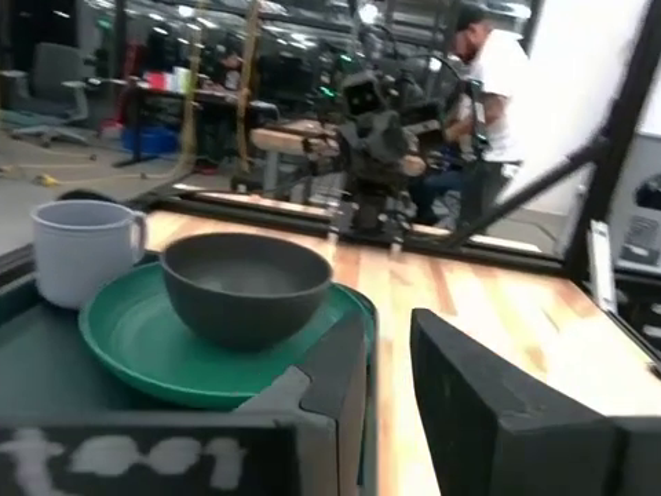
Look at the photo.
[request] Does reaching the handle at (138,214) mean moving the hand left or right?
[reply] The handle at (138,214)? left.
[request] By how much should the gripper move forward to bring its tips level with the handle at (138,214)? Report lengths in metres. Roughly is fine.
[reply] 0.34 m ahead.
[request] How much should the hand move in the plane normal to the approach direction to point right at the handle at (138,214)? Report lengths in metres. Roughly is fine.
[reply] Move 0.23 m left and 0.06 m down.
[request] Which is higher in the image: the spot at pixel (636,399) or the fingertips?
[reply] The fingertips are higher in the image.
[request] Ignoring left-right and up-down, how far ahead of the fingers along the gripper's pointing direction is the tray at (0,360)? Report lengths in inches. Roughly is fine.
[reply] The tray at (0,360) is 8 in ahead.
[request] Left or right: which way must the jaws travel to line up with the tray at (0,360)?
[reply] That's left.
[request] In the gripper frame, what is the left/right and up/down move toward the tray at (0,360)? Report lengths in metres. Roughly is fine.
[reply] Move 0.29 m left and 0.14 m down.
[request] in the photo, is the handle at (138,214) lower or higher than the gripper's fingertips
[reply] The handle at (138,214) is higher in the photo.
